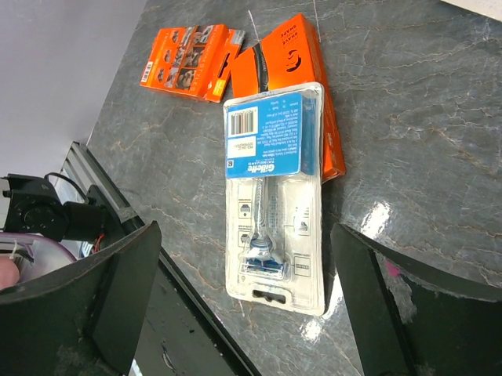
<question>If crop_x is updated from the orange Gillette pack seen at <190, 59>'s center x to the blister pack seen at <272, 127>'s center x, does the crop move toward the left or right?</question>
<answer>right</answer>
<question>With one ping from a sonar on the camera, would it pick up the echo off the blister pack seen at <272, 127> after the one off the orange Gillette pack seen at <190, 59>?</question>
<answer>no</answer>
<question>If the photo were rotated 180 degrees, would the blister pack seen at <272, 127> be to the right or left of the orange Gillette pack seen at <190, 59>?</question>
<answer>left</answer>
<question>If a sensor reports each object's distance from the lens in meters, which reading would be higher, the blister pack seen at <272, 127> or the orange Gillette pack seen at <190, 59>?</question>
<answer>the orange Gillette pack</answer>
